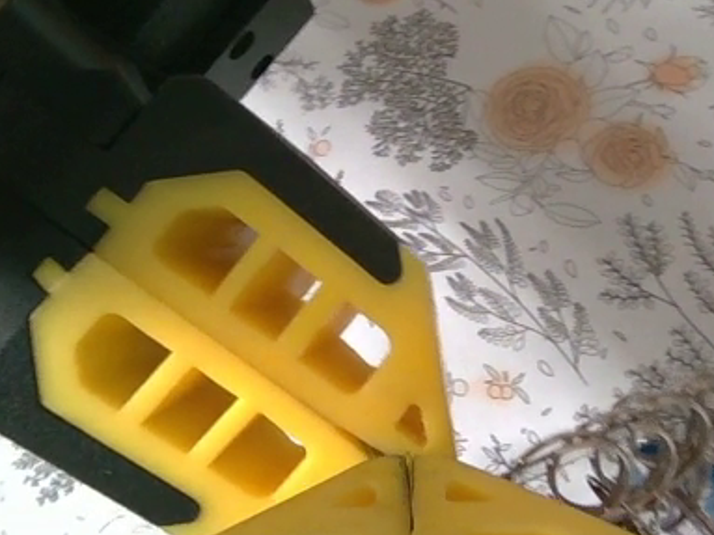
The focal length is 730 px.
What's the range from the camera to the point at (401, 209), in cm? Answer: approx. 29.0 centimetres
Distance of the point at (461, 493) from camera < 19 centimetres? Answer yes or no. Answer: yes
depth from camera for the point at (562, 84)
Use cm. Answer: approx. 28.3 centimetres
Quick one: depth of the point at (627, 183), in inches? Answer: approx. 10.2 inches
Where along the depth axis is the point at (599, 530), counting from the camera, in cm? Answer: approx. 7.1 centimetres
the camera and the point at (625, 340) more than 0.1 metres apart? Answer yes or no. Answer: yes
